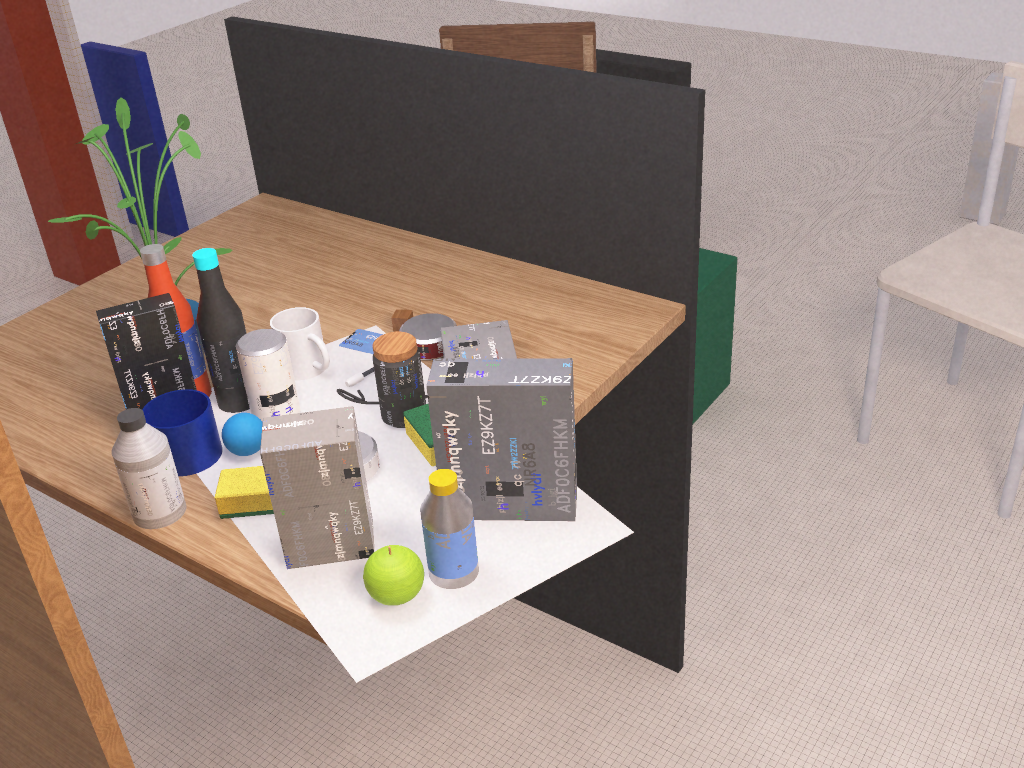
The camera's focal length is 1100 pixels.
Distance of the mug at pixel column 190, row 438 from the lens? Answer: It's about 4.5 ft away.
Find the distance between the jar at pixel column 397, row 376 and the camera. Answer: The jar at pixel column 397, row 376 sits about 4.7 ft away.
Does the camera see the spot at pixel column 100, row 107 from a shorter distance than the spot at pixel column 969, row 447? Answer: No
Distance from camera to the spot at pixel column 393, row 324: does it exceed 10 ft? Answer: No
Quick one: depth of the can at pixel column 267, row 373? Answer: Estimated at 4.7 ft.
Give me the range from the camera to the spot at pixel column 210, row 264. Answer: Its depth is about 4.7 ft.
